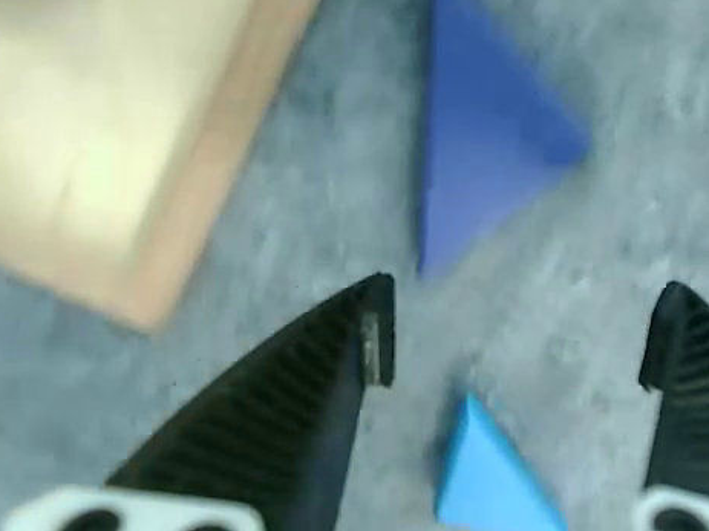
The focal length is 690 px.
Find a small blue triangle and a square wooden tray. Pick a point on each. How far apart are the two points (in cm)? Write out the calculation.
Small blue triangle: at (504, 138), depth ~ 13.6 cm
Square wooden tray: at (137, 291), depth ~ 14.9 cm
Offset across the image ~ 8.4 cm
Depth offset = 14.9 - 13.6 = 1.3 cm
Straight-line distance = sqrt(offset across the image**2 + depth offset**2) = sqrt(8.4**2 + 1.3**2) = 8.5 cm
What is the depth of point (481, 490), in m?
0.161
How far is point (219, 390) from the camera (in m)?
0.091
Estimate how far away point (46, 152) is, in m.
0.146
